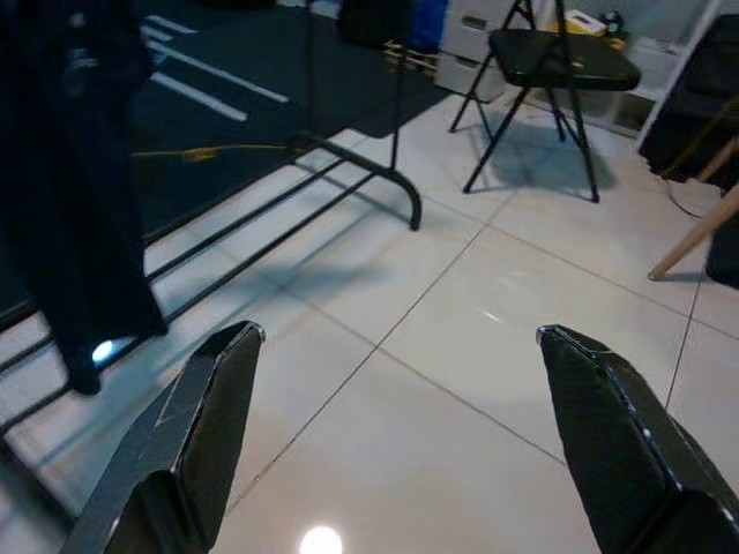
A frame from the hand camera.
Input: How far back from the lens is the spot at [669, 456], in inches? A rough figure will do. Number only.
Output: 3
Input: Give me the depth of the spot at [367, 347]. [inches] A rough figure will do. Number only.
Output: 40
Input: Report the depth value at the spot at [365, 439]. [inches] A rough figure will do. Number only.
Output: 34
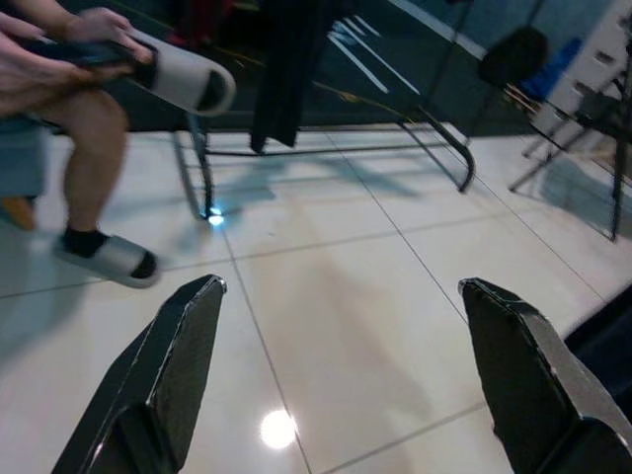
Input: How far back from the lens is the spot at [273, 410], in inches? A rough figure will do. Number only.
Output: 32
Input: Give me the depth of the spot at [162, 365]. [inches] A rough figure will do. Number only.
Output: 3
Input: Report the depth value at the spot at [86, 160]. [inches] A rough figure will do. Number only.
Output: 31
